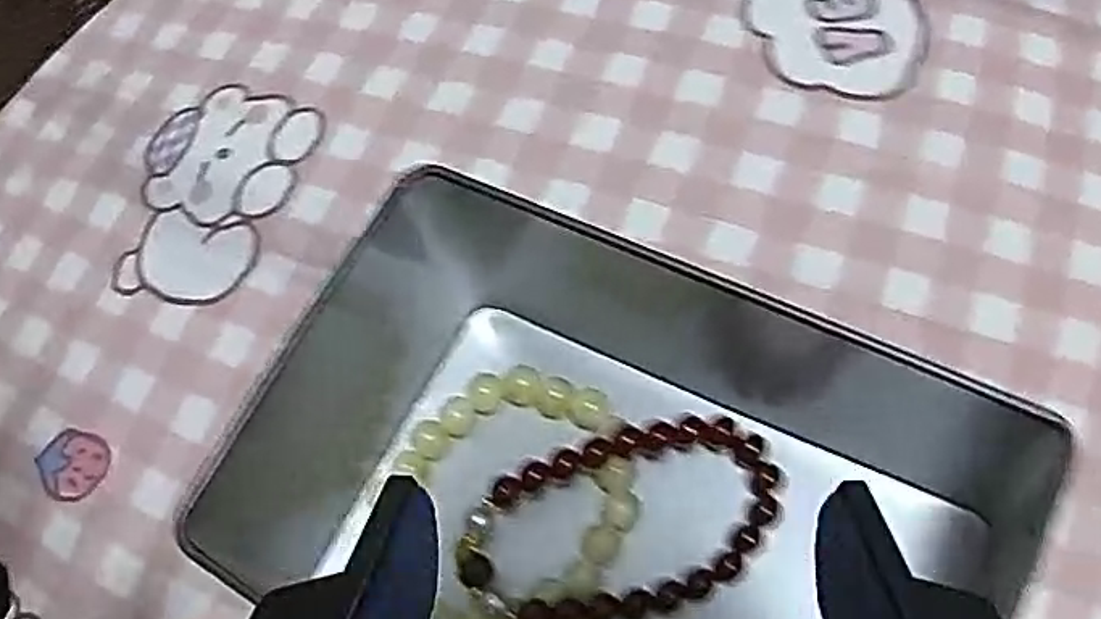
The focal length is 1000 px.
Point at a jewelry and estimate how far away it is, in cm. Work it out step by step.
Position in the image: (556, 605)
Edge pixels: (469, 593), (772, 465)
Span in pixels = √((772 − 469)² + (593 − 465)²) = 329 px
True span ≈ 7.6 cm
Distance = focal length × true span ÷ span in pixels = 1000 × 7.6 ÷ 329 = 23.1 cm
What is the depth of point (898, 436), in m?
0.204
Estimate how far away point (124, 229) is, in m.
0.291
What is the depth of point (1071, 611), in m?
0.206
